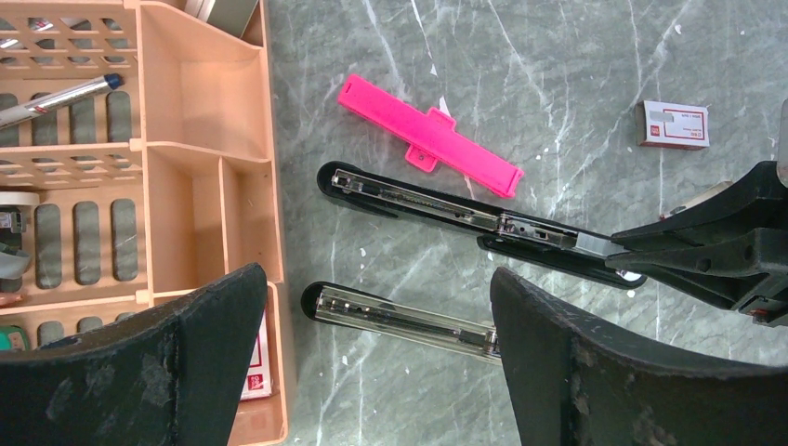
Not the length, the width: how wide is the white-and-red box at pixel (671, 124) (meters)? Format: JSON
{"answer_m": 0.041}
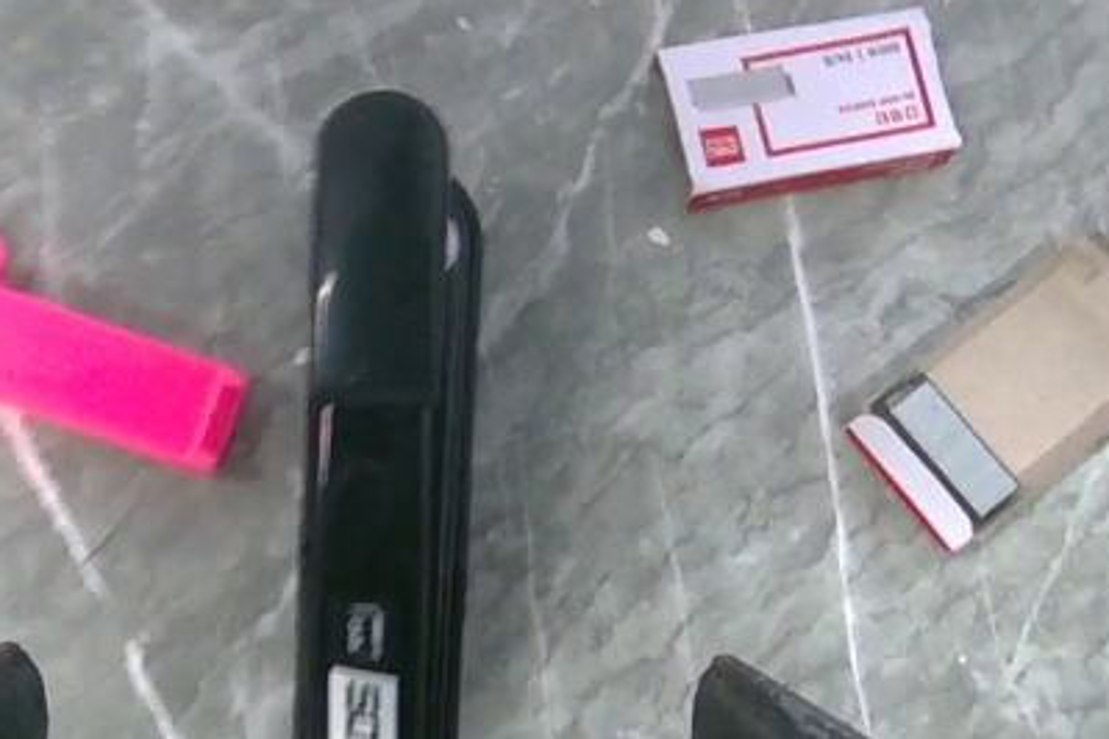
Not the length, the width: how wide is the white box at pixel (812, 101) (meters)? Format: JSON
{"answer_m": 0.040}
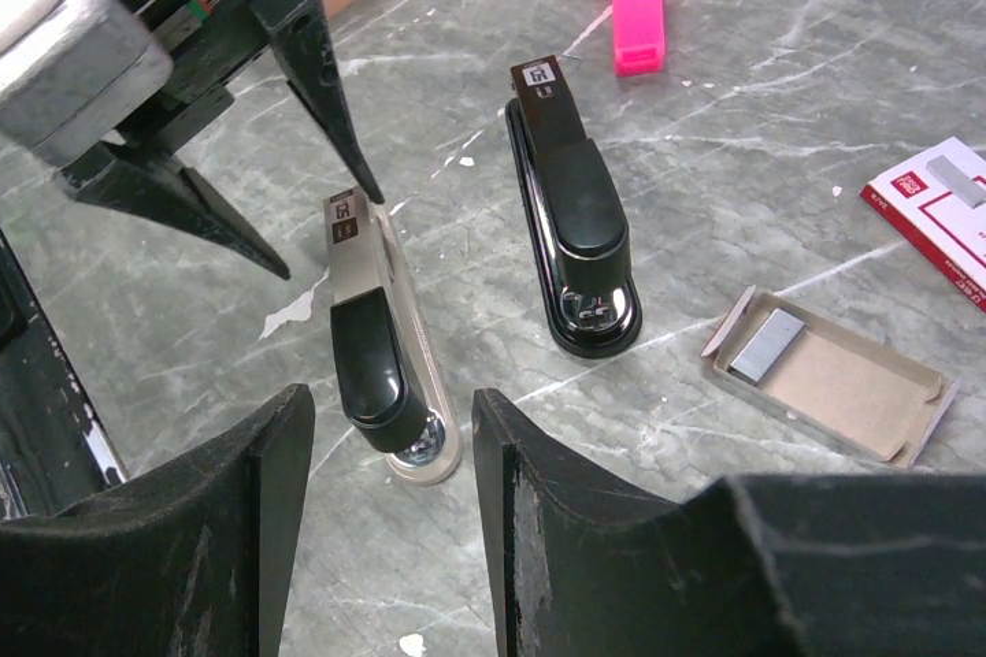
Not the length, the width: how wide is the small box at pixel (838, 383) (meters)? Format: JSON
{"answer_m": 0.045}
